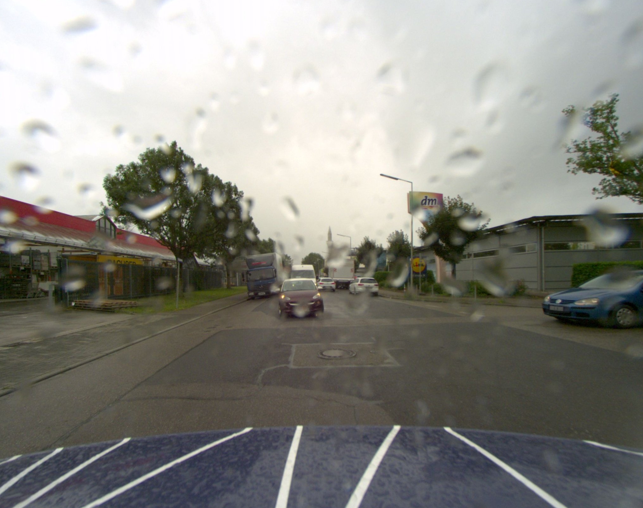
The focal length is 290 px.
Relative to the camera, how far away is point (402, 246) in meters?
32.2

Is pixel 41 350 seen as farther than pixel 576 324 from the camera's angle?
No

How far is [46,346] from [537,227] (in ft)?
86.2

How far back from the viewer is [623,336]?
726 cm

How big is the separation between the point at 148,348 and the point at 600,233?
27430 mm

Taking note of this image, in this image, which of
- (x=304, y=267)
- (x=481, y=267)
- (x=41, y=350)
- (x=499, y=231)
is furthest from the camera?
(x=481, y=267)

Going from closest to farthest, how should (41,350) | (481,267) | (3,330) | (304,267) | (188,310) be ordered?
(41,350) < (3,330) < (188,310) < (304,267) < (481,267)

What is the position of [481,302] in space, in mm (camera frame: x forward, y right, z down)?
(14971, 7939, 2529)

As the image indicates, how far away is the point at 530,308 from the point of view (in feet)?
43.2

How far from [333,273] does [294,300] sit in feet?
78.7

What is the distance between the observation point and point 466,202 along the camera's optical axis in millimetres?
20543

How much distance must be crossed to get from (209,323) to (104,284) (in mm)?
14642

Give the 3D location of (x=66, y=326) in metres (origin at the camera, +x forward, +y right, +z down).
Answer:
(9.28, -9.03, 2.52)

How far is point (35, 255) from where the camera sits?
2499cm

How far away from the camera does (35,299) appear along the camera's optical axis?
22238 millimetres

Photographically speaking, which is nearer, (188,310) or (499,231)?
(188,310)

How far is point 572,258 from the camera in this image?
20941 millimetres

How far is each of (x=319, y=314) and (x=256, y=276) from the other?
12861 millimetres

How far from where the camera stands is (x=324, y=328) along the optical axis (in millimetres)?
8593

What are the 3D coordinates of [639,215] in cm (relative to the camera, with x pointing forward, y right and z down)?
(2064, 2045, -231)

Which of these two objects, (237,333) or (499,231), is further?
(499,231)

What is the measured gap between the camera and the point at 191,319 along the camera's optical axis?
11855 mm

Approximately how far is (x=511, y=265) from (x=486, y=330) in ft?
60.9
